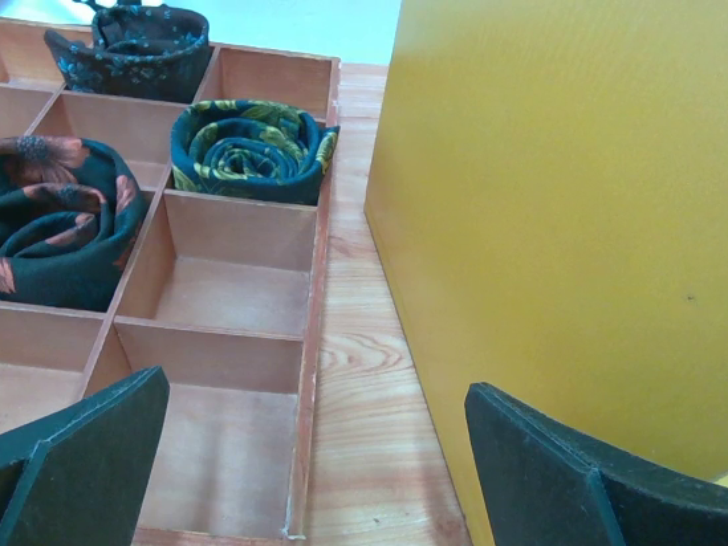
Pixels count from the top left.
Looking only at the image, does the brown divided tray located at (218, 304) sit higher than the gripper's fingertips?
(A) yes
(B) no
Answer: A
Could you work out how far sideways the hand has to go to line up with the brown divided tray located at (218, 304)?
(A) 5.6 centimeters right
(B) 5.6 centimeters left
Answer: B
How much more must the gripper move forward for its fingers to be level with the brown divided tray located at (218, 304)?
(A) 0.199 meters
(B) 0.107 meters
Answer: B
